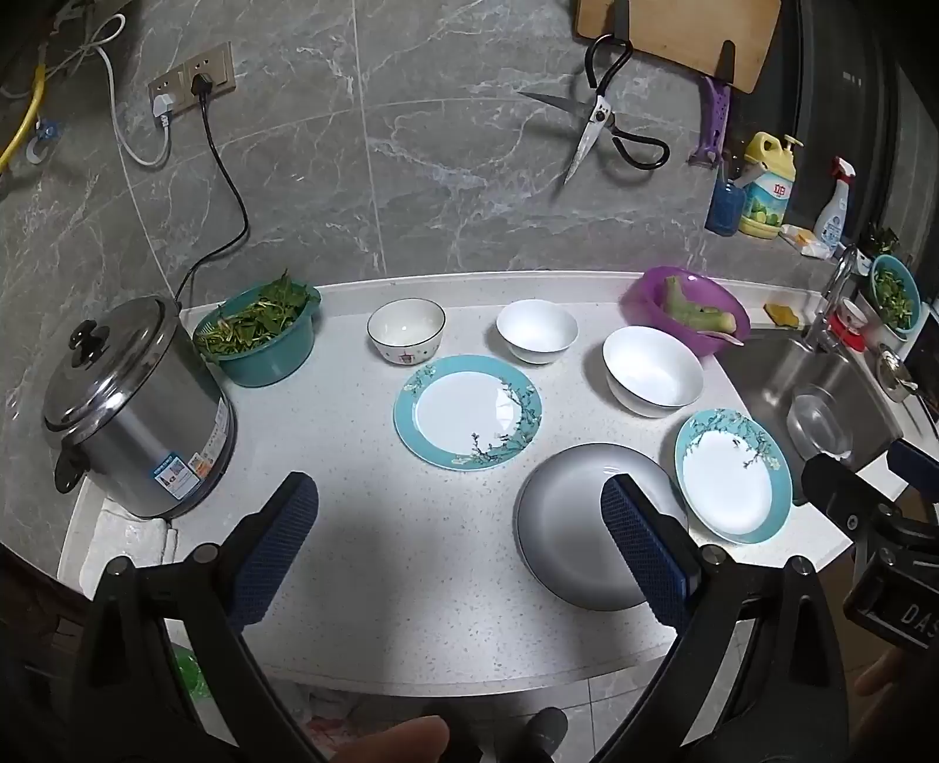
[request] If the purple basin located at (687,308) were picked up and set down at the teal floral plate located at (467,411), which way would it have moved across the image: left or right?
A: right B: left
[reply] B: left
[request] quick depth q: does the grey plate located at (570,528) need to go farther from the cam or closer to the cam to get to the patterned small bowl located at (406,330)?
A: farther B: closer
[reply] A: farther
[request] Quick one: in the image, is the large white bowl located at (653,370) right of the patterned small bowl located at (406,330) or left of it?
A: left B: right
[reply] B: right
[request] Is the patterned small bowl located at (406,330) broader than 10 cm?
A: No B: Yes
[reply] B: Yes
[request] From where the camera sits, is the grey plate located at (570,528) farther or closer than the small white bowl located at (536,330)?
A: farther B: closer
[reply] B: closer
